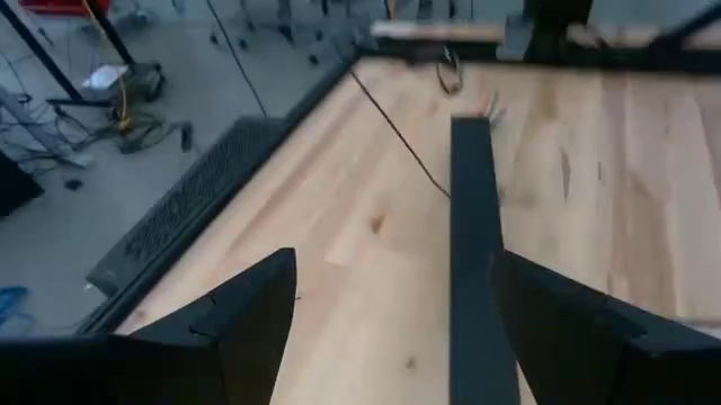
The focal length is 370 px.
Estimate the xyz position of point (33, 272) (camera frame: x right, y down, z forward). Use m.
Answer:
(-1.558, 0.315, 1.704)

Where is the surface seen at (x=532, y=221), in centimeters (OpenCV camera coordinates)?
(20.4, 1.8, 43.9)

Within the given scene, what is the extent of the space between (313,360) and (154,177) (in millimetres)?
2131

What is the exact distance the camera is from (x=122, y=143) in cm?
243.8

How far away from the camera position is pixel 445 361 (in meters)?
0.339

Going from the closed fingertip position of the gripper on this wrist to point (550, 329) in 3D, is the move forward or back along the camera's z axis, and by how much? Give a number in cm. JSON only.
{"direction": "back", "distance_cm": 3.1}

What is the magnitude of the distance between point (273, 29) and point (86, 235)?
8.160 feet

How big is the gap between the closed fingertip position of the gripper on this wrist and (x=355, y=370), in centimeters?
27.3

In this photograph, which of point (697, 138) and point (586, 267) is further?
point (697, 138)

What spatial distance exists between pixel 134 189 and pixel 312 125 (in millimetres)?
1845

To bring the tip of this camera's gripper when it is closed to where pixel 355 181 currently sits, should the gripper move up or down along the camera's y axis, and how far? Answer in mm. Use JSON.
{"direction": "up", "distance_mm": 55}

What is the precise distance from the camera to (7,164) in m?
2.009

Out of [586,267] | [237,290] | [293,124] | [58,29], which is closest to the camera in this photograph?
[237,290]

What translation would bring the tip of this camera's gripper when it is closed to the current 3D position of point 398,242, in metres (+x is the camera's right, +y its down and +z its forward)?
(0.032, 0.025, 0.337)

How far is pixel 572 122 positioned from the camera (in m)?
0.559

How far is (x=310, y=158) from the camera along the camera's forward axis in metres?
0.591

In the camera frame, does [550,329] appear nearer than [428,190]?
Yes

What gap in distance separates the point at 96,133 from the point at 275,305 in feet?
10.335

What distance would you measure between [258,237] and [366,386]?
0.241m

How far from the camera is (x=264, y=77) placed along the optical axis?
281.1 centimetres

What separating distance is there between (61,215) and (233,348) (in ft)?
8.272

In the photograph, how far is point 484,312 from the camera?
31.7cm

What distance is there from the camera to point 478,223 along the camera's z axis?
1.270 feet

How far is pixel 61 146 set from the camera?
96.46 inches

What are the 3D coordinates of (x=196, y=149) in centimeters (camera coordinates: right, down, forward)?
(-102.4, -35.2, 223.2)

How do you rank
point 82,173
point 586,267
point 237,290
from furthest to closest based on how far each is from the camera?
point 82,173 → point 586,267 → point 237,290
